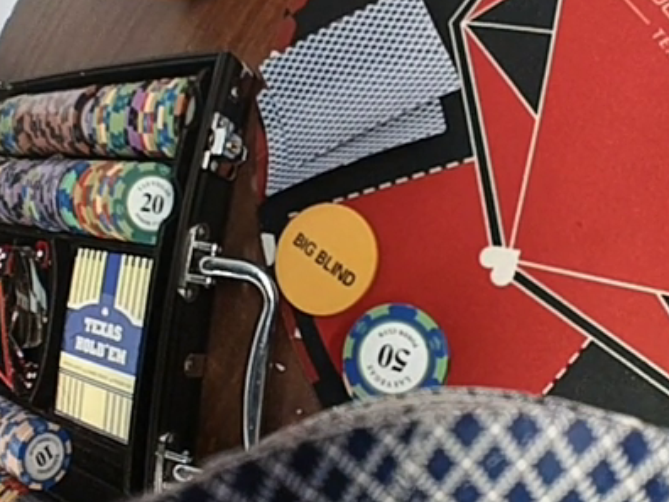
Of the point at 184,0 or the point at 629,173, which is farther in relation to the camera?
the point at 184,0

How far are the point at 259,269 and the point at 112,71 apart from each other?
148 millimetres

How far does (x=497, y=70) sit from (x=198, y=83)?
0.135 m

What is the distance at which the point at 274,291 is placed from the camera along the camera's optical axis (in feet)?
0.814

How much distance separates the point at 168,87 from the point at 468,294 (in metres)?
0.166

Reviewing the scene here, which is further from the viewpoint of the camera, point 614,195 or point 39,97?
point 39,97

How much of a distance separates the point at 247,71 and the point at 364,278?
122 mm

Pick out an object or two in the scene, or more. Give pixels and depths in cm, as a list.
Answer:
- face-down card [357, 70]: 25.2 cm

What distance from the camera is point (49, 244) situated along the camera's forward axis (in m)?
0.310

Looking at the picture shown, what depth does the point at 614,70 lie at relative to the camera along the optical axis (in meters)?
0.206

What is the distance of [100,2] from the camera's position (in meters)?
0.368

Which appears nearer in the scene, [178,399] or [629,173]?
[629,173]

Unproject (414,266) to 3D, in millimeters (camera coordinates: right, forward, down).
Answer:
(33, 229, 6)

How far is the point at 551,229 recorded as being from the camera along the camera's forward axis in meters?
0.208

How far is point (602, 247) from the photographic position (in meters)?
0.198

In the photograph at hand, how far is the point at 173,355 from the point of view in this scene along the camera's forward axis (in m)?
0.247

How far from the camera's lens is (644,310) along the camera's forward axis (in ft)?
0.614

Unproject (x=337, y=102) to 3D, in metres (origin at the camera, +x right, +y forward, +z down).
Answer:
(0.000, 0.253, -0.067)
